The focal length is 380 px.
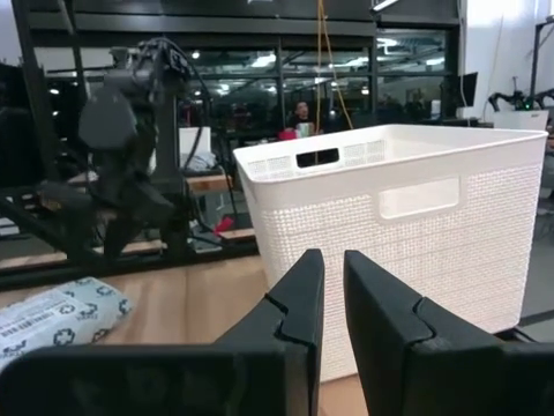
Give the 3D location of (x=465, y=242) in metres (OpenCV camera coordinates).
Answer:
(0.185, 0.033, 0.355)

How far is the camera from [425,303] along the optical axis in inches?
2.83

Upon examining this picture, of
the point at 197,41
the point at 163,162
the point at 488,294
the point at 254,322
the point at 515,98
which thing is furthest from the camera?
the point at 197,41

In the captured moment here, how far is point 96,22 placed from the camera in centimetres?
414.4

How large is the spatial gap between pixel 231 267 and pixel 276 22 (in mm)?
4412

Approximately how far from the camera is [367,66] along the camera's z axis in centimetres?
465.3

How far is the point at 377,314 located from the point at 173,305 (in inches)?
21.28

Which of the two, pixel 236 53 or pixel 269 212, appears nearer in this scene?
pixel 269 212

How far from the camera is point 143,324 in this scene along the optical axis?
0.53 meters

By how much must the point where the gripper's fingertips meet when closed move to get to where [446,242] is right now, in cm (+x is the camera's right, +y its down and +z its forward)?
(14.5, 1.5, 24.3)

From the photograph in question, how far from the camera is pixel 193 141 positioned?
6.809 ft

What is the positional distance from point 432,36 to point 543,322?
3.96 metres

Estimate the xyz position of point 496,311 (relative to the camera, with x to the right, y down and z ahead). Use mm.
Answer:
(240, 113, 392)

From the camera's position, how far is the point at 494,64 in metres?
3.87

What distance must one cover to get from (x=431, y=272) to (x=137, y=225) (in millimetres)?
403

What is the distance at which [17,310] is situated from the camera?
0.49m

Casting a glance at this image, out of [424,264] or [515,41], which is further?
[515,41]

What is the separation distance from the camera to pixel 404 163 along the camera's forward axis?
0.32 meters

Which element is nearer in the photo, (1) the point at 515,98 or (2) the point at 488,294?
(2) the point at 488,294

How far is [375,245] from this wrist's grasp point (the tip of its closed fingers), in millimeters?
243

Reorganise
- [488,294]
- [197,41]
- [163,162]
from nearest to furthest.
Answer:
[488,294] → [163,162] → [197,41]

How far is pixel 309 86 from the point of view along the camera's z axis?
4.65 meters

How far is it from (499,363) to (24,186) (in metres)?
2.10

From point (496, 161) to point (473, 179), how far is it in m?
0.03

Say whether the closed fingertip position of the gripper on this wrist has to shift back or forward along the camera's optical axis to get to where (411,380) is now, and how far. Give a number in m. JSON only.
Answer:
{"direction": "back", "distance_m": 0.048}

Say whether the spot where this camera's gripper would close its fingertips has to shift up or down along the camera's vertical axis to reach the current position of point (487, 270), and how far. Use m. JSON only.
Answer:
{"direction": "down", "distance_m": 0.047}

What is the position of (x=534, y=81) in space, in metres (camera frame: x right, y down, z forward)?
(2.622, -1.285, 3.600)
